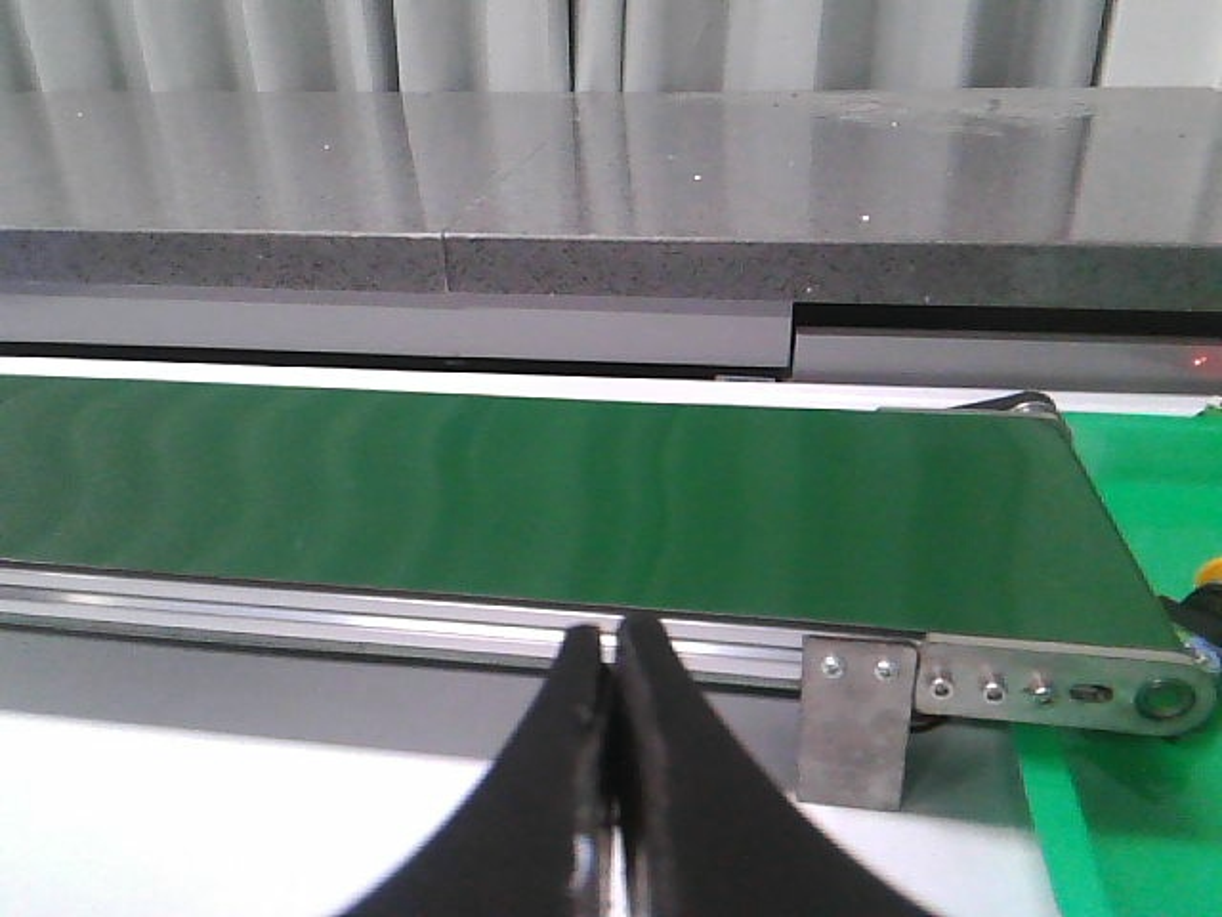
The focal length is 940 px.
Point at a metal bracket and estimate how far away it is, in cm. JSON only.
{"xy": [852, 717], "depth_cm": 30.0}
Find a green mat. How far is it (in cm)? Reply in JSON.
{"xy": [1127, 803], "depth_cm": 31.2}
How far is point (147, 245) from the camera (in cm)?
63.0
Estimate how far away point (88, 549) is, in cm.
34.0
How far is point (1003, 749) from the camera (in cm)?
33.9
